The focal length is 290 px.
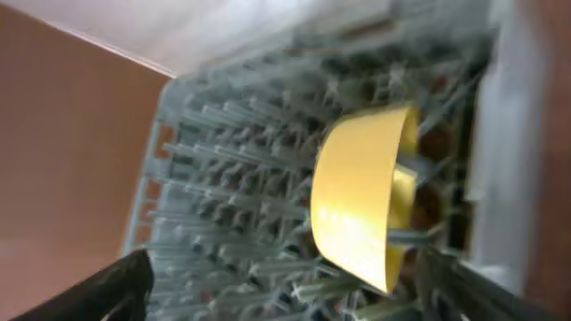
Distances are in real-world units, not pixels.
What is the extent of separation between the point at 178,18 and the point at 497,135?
0.45 meters

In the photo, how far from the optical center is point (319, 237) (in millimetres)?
192

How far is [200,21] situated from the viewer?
433 mm

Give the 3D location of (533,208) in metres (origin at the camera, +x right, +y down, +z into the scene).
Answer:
(0.172, 0.033, 0.199)

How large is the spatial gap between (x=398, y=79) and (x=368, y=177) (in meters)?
0.15

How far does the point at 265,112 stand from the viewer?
0.39m

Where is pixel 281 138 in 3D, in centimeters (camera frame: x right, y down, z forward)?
(-0.7, -2.9, 37.3)

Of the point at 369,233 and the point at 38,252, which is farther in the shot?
the point at 38,252

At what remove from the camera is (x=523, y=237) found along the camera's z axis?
0.628 ft

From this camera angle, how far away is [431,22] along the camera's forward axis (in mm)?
201

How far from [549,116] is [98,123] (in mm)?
718

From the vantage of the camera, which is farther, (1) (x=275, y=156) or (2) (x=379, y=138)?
(1) (x=275, y=156)

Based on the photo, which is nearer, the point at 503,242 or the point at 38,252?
the point at 503,242

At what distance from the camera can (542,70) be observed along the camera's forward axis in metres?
0.21

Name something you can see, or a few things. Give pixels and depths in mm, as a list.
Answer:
- rack (223, 169): 457 mm
- yellow bowl (358, 205): 163 mm

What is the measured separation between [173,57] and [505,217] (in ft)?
2.01

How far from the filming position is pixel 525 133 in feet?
0.64

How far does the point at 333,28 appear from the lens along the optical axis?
26.2 cm
